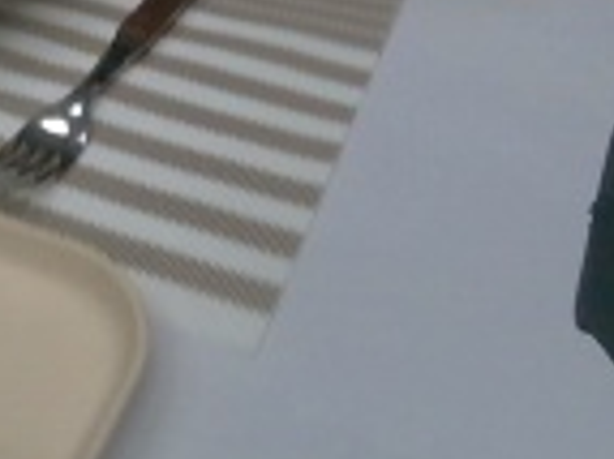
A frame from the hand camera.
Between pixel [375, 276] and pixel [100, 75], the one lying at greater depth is pixel [100, 75].
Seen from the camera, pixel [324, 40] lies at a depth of 14.3 in.
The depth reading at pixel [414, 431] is 9.8 in.
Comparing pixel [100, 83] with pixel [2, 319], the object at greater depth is pixel [100, 83].
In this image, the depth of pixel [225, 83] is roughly 13.2 in.
